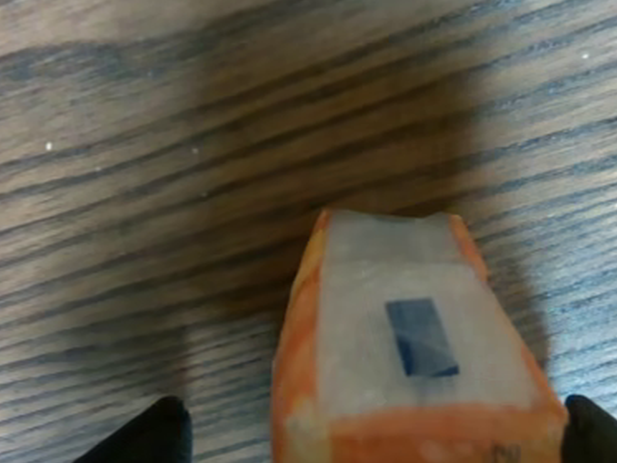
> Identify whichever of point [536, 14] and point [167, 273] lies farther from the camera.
point [167, 273]
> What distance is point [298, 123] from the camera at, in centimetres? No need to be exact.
9 centimetres
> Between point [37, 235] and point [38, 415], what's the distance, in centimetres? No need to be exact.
4 centimetres
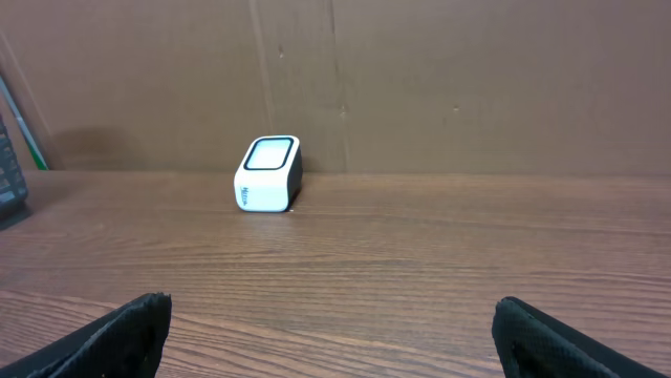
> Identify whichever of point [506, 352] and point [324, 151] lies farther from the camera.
point [324, 151]
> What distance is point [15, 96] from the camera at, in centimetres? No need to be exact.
81 centimetres
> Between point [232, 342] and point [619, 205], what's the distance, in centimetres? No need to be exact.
52 centimetres
